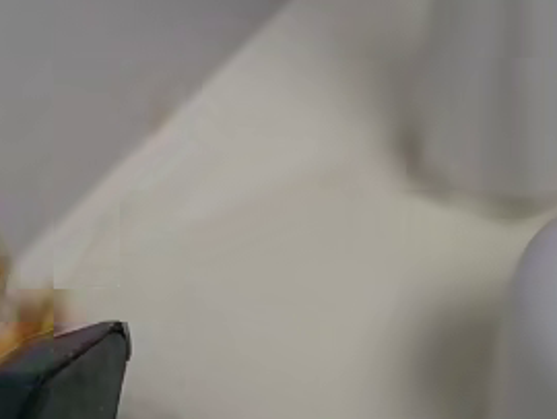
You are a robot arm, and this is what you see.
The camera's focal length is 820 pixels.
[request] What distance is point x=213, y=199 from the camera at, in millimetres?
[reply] about 327mm
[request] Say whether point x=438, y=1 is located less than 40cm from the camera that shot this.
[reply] yes
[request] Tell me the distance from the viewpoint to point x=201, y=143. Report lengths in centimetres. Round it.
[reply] about 36cm
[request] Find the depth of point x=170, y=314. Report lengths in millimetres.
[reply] about 282mm
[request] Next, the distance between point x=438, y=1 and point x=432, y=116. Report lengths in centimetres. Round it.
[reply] about 4cm
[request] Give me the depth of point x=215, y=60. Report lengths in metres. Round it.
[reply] about 0.40m
